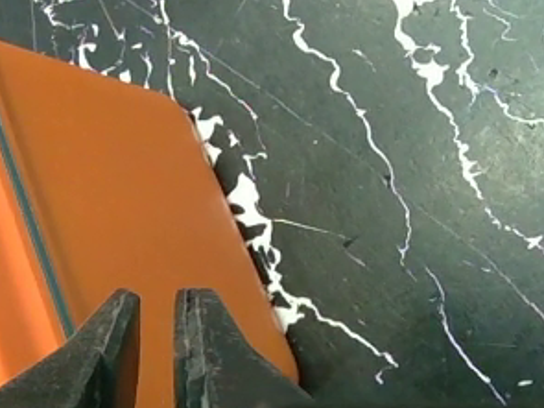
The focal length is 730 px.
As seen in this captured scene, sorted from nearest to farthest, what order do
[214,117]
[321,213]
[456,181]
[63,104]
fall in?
[63,104] < [456,181] < [321,213] < [214,117]

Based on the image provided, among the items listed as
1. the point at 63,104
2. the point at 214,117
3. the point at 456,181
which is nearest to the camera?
the point at 63,104

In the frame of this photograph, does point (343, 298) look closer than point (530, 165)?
No

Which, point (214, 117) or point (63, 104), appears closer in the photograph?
point (63, 104)

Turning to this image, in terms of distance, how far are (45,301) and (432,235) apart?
0.141 m

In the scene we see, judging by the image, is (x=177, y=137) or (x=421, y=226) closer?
(x=421, y=226)

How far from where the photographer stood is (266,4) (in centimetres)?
29.7

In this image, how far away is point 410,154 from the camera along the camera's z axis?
270mm

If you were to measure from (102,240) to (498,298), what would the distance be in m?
0.135

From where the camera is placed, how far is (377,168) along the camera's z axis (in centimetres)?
27.5

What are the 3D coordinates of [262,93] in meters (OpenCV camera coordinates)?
(-0.004, -0.045, 0.296)

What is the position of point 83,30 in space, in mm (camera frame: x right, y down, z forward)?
(-89, -82, 338)

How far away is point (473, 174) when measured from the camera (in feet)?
0.853

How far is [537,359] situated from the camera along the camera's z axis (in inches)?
9.81

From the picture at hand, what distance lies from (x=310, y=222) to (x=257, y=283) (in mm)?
32

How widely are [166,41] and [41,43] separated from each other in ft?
0.246

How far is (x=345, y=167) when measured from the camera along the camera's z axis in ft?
0.919

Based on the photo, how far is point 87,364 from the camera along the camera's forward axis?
0.324 ft

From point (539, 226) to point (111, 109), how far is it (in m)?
0.153

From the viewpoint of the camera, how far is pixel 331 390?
0.280 meters

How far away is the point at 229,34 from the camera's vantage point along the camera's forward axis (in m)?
0.303

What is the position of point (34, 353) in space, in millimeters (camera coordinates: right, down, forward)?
(-60, 38, 177)
